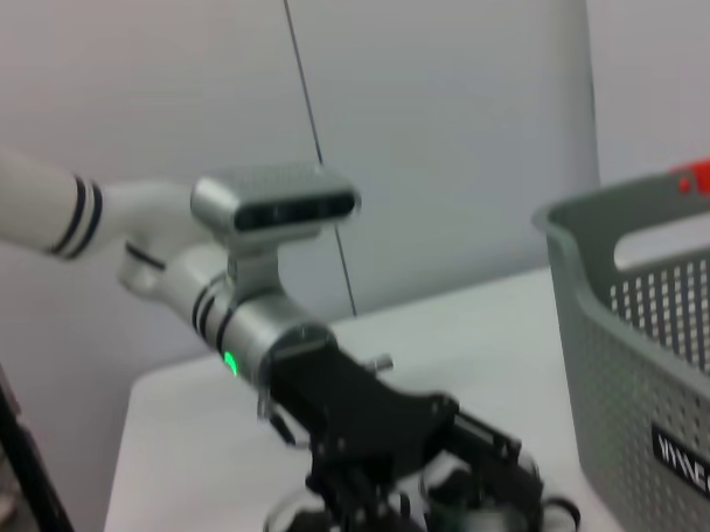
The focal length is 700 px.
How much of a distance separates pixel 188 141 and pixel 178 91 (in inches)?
2.04

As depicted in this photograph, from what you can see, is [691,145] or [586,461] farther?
[691,145]

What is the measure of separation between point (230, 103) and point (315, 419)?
1.497ft

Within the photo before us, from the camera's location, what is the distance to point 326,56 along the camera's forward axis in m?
0.763

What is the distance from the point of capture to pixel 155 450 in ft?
2.092

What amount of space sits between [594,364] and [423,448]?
0.111 metres

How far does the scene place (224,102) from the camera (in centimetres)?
75.2

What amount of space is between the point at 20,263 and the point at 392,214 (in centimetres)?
40.9

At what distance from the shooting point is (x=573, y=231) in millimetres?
472

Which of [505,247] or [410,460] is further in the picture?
[505,247]

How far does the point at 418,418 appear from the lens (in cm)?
38.6

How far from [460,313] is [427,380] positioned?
145 millimetres

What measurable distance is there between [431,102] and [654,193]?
36.7 centimetres

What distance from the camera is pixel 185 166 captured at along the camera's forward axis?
2.500 ft

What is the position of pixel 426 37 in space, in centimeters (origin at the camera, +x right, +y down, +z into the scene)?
(7.9, -25.0, 78.2)

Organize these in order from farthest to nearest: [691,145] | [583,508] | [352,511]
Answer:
[691,145] > [583,508] > [352,511]

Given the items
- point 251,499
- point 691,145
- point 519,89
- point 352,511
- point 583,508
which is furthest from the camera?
point 519,89

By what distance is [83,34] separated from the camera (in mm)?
706

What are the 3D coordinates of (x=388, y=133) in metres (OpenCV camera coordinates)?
(0.038, -0.150, 0.803)

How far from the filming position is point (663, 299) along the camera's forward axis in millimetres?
510

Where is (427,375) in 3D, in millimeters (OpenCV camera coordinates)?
(69, 103, 664)

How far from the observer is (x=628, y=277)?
0.498m

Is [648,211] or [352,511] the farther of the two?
[648,211]
